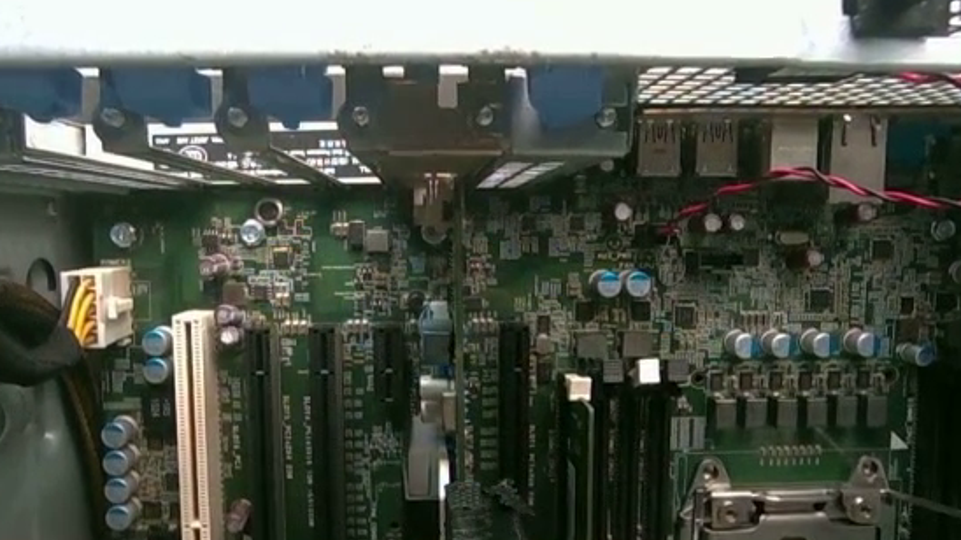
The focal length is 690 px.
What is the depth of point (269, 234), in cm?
22.3
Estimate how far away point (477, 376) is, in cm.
22.8
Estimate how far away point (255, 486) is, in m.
0.229
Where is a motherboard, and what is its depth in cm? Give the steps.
Position in the image: (686, 388)
Edge pixels: (101, 362), (916, 385)
Size in pixels = sqrt((916 - 101)^2 + (385 - 362)^2) = 815 px
Actual size ≈ 27.4 cm
Distance = focal length * actual size / size in pixels = 690 * 27.4 / 815 = 23.2 cm
